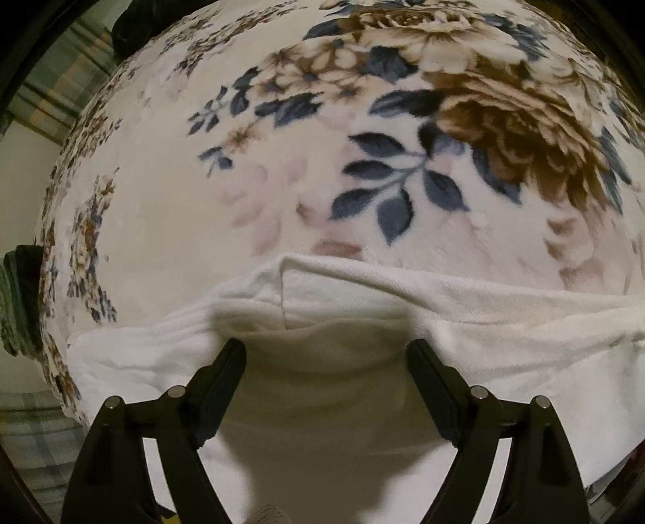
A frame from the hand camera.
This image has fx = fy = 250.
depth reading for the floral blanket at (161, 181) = 0.200 m.
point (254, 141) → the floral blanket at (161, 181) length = 0.114 m.
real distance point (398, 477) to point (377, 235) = 0.153 m.
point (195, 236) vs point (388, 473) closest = Point (388, 473).
